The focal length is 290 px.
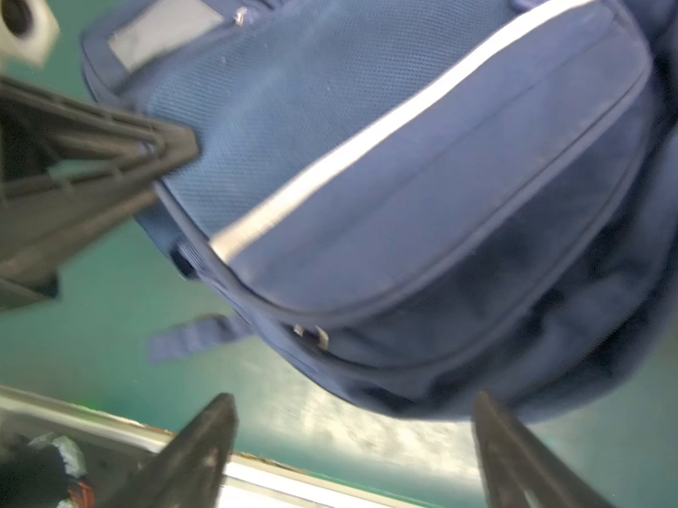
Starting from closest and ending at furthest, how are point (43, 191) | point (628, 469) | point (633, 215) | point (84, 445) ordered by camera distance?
point (43, 191), point (633, 215), point (628, 469), point (84, 445)

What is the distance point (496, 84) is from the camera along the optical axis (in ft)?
0.40

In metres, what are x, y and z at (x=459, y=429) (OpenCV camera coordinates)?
(0.093, 0.127, 0.219)

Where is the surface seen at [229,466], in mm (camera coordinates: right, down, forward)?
(-98, 179, 264)

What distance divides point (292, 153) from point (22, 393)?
442mm

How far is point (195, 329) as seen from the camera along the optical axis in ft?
0.95

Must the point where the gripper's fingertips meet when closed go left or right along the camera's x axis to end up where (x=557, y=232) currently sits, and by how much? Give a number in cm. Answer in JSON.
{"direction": "right", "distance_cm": 9.9}

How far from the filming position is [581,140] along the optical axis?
0.11 metres

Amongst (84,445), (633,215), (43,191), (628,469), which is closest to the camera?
(43,191)

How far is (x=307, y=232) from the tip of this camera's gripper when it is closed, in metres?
0.06

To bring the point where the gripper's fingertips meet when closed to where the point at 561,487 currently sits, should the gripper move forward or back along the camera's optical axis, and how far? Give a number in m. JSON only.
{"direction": "back", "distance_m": 0.035}

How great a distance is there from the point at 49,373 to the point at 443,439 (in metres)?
0.42

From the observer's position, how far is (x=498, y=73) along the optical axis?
124 millimetres

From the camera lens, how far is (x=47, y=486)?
0.873ft

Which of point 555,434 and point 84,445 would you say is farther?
point 84,445

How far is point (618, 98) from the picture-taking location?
12.0 cm

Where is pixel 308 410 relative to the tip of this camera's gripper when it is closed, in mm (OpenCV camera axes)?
(-28, 79, 155)

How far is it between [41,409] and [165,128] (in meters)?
0.37

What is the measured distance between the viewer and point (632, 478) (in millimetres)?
188

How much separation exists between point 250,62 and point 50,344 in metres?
0.39

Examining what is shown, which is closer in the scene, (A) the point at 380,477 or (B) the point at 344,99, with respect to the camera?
(B) the point at 344,99

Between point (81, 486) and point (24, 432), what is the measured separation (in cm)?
8.9

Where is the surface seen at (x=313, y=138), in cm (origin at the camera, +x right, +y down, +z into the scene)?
(-1.1, -4.8, 12.4)

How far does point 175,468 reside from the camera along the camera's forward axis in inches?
2.75

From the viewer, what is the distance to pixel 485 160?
0.370 ft

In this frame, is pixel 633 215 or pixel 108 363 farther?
pixel 108 363

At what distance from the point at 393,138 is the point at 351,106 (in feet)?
0.08
